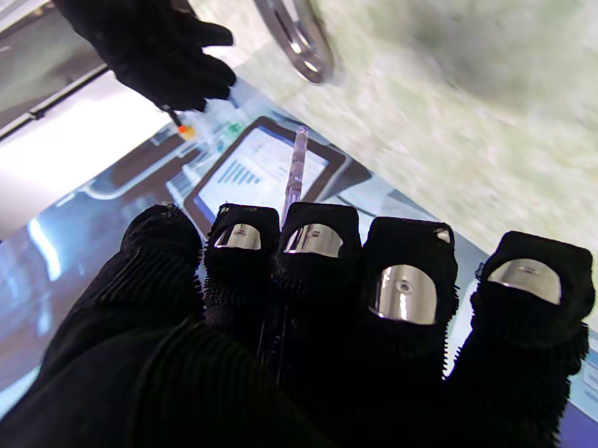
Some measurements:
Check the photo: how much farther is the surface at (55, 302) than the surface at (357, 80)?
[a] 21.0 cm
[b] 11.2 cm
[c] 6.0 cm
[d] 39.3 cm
d
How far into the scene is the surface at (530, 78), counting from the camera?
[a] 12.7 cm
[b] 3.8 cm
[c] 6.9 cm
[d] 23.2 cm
d
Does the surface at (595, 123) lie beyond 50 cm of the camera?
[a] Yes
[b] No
b
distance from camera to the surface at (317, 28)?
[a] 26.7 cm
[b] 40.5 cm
b
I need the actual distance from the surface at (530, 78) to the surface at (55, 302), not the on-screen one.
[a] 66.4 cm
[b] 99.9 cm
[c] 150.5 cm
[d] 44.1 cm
b
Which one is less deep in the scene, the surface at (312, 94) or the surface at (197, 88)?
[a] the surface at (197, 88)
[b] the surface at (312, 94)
a
